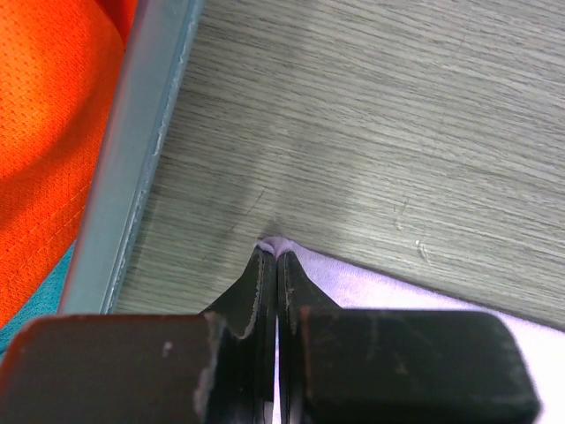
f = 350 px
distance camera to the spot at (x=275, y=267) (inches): 4.6
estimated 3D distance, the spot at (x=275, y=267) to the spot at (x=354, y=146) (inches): 2.5
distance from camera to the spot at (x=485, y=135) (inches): 5.8
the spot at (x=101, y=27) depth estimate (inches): 2.9
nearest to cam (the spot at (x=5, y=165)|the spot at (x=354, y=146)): spot at (x=5, y=165)
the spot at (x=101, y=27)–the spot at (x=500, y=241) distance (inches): 6.7
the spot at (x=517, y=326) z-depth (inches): 6.4
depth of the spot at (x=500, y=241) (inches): 6.2
